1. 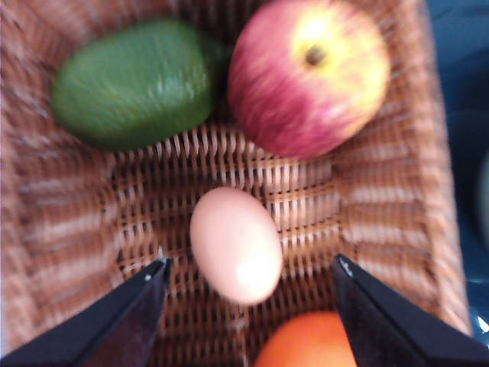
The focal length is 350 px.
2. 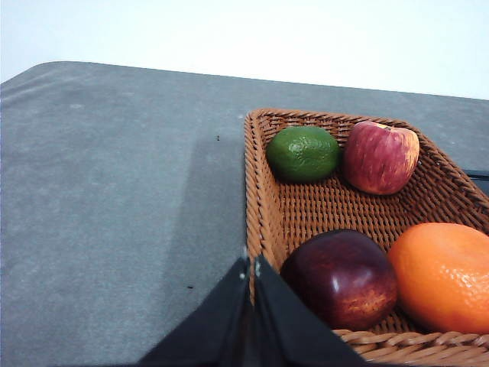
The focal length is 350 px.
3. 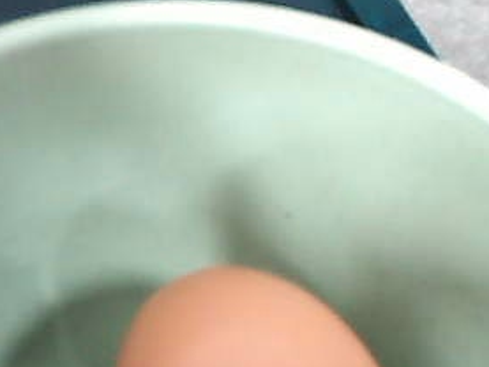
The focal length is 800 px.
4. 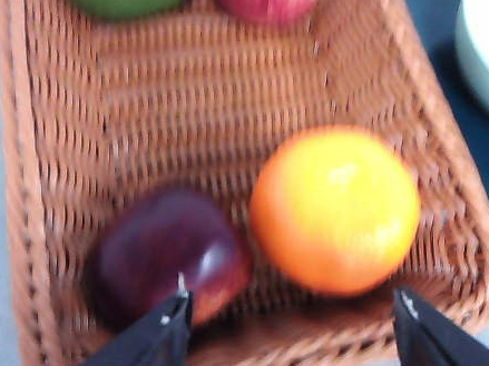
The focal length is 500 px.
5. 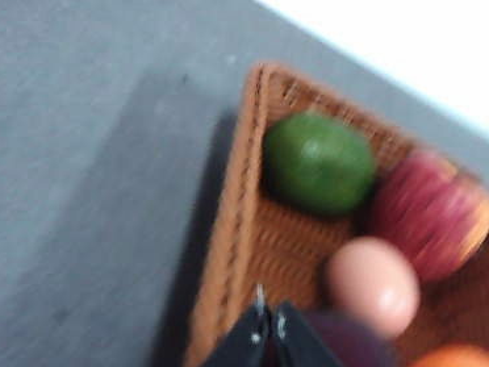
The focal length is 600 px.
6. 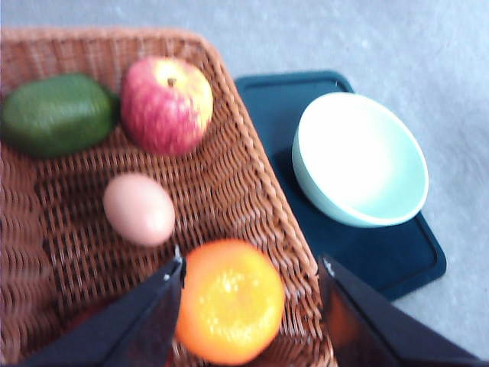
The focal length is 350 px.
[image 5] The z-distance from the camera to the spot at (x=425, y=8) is six hundred ninety-four millimetres.
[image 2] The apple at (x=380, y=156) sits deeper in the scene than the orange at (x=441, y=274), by one hundred twenty-two millimetres.
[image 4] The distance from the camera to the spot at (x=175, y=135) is two hundred eighty-five millimetres.
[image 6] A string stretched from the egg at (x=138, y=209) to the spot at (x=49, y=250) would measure seventy millimetres.
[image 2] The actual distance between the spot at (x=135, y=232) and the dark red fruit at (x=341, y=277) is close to one hundred eighty-six millimetres.
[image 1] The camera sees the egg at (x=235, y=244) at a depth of one hundred sixty-three millimetres.
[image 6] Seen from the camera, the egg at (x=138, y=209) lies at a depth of two hundred thirty-nine millimetres.
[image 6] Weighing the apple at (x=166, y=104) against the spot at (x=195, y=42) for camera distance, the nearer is the apple at (x=166, y=104).
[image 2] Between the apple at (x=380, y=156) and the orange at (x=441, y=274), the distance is one hundred forty-five millimetres.
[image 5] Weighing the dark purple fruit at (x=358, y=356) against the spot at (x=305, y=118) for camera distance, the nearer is the dark purple fruit at (x=358, y=356).
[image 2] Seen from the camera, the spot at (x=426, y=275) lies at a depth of two hundred eight millimetres.
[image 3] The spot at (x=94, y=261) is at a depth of one hundred thirty-nine millimetres.
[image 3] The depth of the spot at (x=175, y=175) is one hundred twenty-nine millimetres.
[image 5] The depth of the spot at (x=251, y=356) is one hundred two millimetres.
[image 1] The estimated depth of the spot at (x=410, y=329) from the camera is eighty millimetres.
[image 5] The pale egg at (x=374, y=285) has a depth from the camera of two hundred ninety-seven millimetres.
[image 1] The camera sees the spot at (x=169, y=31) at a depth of one hundred forty-eight millimetres.
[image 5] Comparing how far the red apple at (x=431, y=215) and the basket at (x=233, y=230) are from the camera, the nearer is the basket.
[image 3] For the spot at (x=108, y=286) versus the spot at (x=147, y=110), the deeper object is the spot at (x=108, y=286).
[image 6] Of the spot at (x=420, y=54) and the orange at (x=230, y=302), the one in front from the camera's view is the orange at (x=230, y=302).
